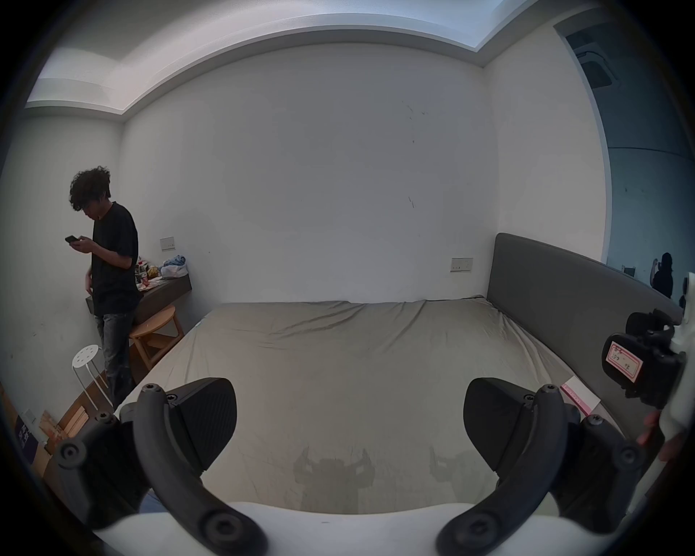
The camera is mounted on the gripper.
Q: What distance separates point x=371, y=302 from the camera? Tell me briefly.
A: Looks like 137.9 centimeters.
Q: How far off is point x=426, y=325 from whoever took this picture? Tell me briefly.
A: Roughly 107.4 centimeters.
Q: Looking at this photo, what's the depth of point x=214, y=336? Tell me briefly.
A: I'd say 95.5 centimeters.
Q: depth from camera for point x=387, y=283
Tell me briefly.
A: 133.3 centimeters.
